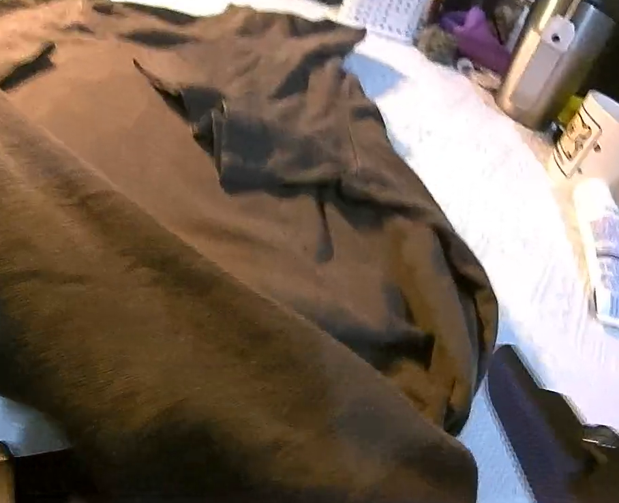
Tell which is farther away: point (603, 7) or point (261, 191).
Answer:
Point (603, 7)
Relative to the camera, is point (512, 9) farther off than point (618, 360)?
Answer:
Yes
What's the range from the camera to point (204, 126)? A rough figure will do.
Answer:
22 cm
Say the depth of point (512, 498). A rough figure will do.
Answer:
13 cm
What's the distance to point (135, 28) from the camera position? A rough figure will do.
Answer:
30 cm
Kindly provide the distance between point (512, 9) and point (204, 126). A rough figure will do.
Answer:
46 cm
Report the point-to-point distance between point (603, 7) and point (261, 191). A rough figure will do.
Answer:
36 cm
